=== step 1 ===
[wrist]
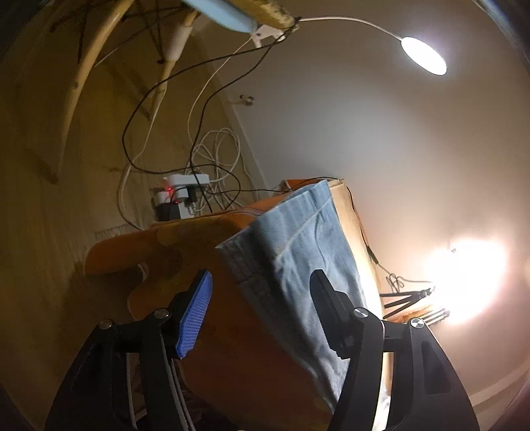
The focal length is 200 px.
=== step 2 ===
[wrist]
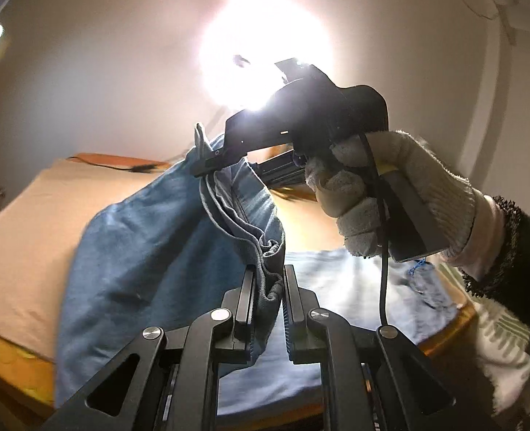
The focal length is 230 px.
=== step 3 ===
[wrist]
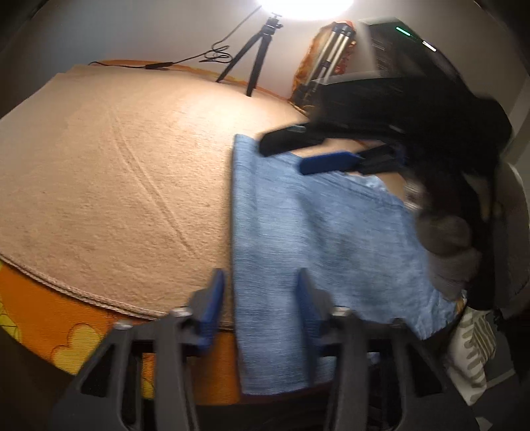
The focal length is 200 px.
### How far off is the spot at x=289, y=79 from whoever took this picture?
around 0.469m

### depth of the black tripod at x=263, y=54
around 0.335m

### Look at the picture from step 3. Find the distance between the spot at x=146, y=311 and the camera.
around 0.095m

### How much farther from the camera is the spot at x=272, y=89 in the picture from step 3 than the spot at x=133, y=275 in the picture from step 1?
0.163m

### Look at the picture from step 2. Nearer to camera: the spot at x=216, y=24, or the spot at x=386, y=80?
the spot at x=216, y=24

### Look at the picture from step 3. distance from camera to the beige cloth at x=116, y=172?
around 0.145m

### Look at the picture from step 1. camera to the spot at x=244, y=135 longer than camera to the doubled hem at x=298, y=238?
yes

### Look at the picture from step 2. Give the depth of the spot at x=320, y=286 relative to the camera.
around 0.318m

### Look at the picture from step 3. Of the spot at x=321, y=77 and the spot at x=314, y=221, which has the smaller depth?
the spot at x=314, y=221

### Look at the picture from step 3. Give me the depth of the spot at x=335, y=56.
around 0.370m

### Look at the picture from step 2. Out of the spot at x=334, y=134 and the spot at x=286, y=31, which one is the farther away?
the spot at x=286, y=31

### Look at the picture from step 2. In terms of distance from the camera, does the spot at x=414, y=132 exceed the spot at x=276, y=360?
yes

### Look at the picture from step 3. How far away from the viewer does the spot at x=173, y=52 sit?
around 0.372m

